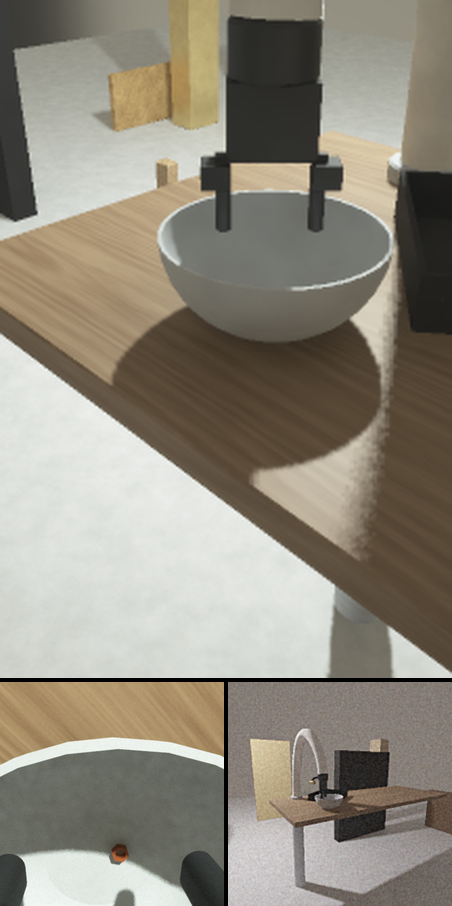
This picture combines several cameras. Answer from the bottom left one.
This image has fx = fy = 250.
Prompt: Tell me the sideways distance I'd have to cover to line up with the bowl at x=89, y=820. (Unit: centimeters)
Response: left 0.4 cm

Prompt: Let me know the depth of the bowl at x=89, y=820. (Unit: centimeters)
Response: 15.6 cm

